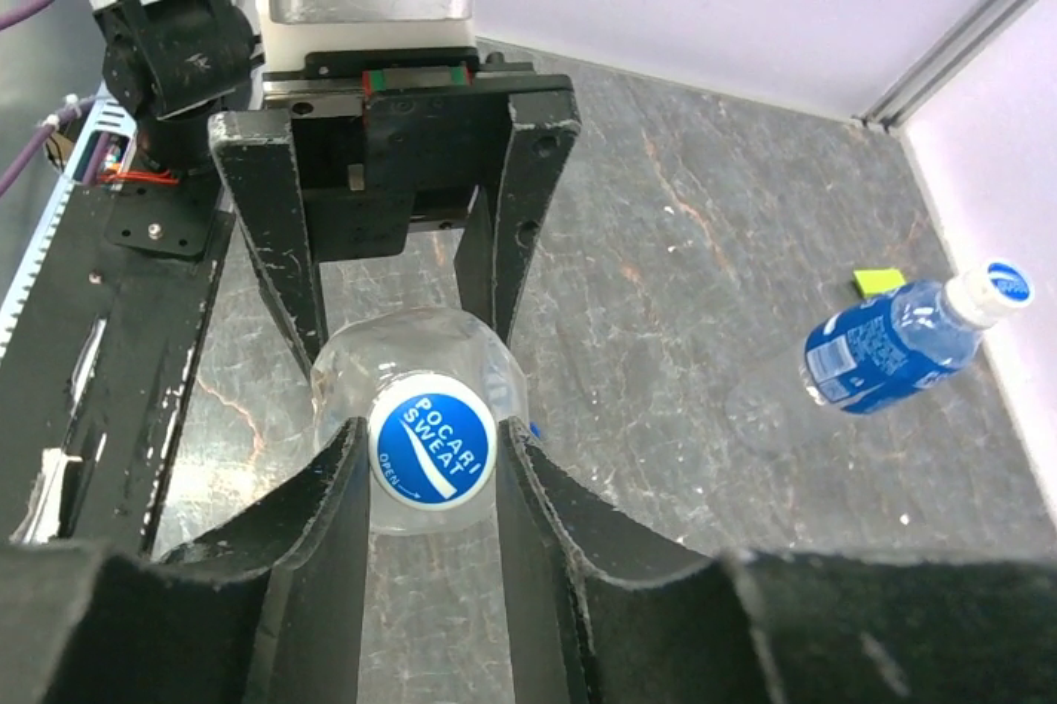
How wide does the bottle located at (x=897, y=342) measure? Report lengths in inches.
The bottle located at (x=897, y=342): about 2.5 inches.
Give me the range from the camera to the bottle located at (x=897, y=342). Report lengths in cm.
Estimated at 36.4 centimeters.
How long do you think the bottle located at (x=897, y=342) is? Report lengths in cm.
Approximately 21.0 centimeters.
